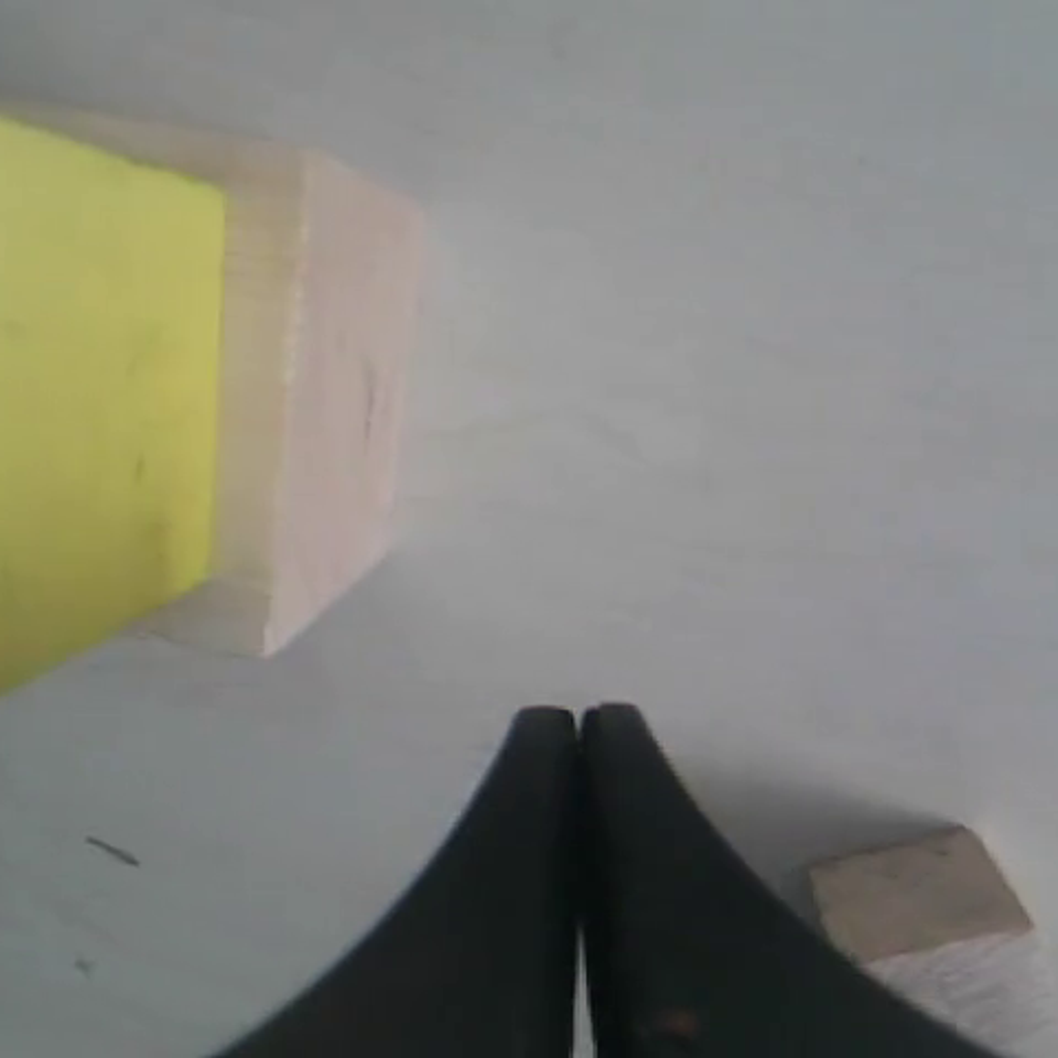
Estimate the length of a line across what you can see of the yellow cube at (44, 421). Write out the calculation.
Actual size: about 6.0 cm
Edge pixels: (44, 133), (44, 668)
Apparent size = 668 - 133 = 535 px
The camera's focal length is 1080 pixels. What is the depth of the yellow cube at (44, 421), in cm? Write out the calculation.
Depth = focal length * actual size / apparent size = 1080 * 6.0 / 535 = 12.1 cm
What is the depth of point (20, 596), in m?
0.122
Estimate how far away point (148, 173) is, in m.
0.138
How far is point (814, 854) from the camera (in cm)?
25.3
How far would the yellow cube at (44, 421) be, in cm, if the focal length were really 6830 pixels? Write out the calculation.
Depth = focal length * actual size / apparent size = 6830 * 6.0 / 535 = 76.6 cm
